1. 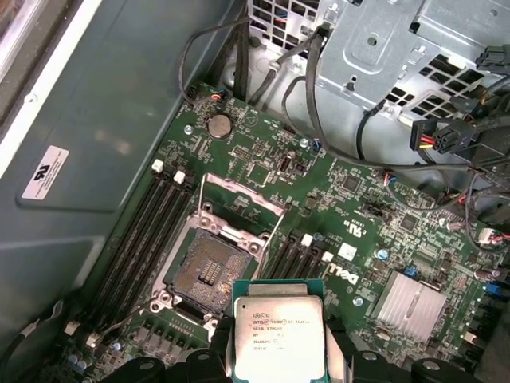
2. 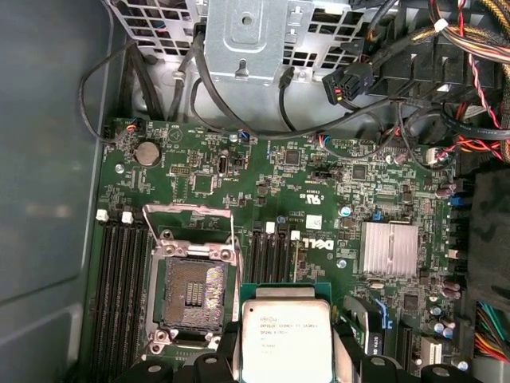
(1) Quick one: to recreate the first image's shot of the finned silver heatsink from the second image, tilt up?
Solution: yes
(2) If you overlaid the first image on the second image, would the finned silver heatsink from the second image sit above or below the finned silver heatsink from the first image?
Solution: above
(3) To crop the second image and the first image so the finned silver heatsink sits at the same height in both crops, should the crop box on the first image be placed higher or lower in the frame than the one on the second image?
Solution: lower
